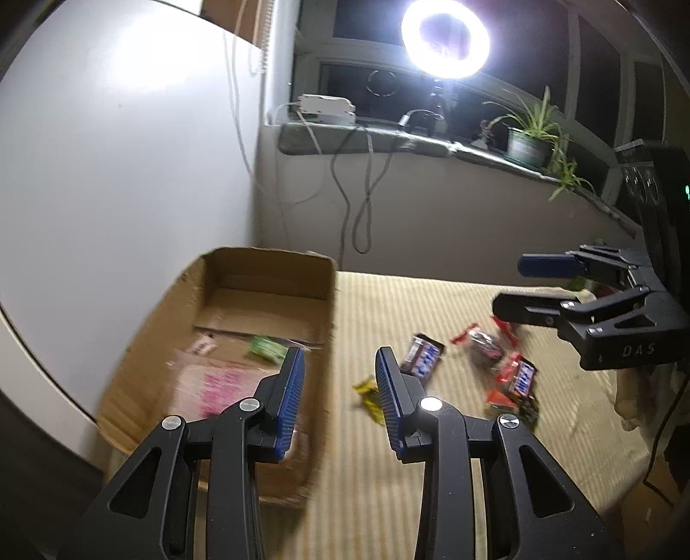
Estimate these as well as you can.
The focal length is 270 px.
camera to the point at [296, 460] distance pls
In millimetres, please.
Answer: 158 millimetres
camera to the point at [494, 127] distance pls
In millimetres, please.
Answer: 1034 millimetres
camera to the point at [452, 133] distance pls
In millimetres, please.
Answer: 1150 millimetres
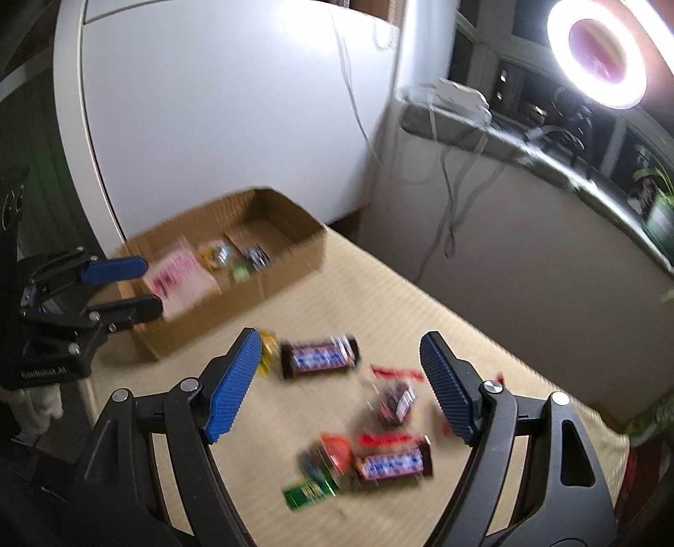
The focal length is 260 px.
camera to the point at [369, 190] distance pls
In millimetres, please.
Answer: 721 millimetres
camera to the point at [371, 263] distance pls
In millimetres, please.
Answer: 379 millimetres
camera to the point at [183, 250] distance pls
In millimetres, please.
Answer: 284 millimetres
